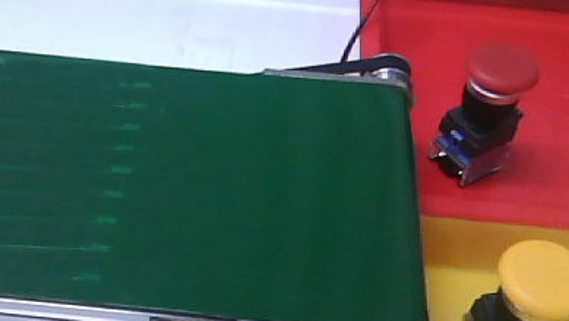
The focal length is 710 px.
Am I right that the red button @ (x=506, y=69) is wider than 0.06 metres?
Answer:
no
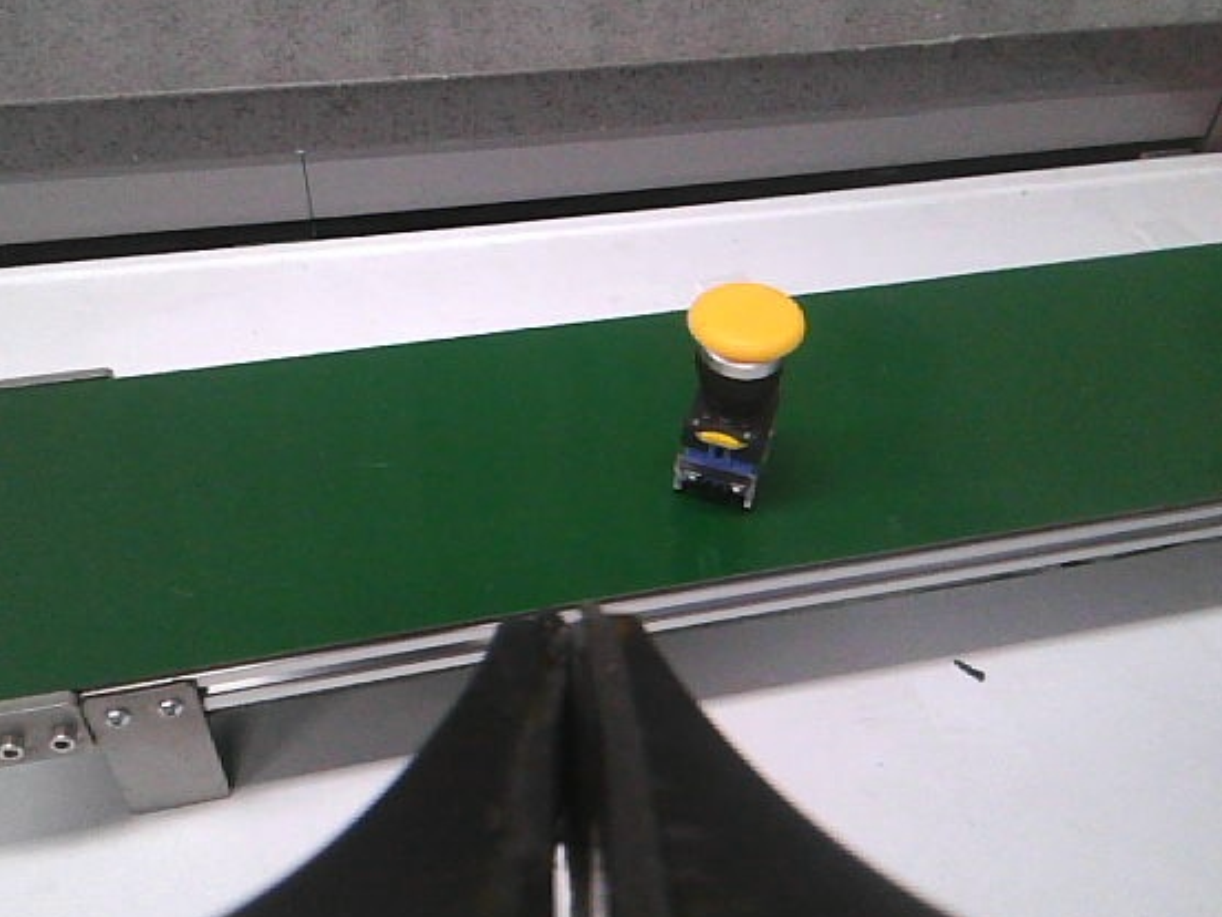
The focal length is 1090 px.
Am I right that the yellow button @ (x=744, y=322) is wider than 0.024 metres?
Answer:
yes
